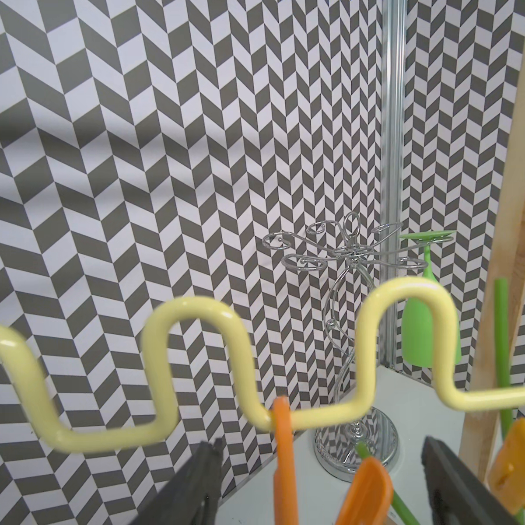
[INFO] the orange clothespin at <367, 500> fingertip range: 0.9 inches
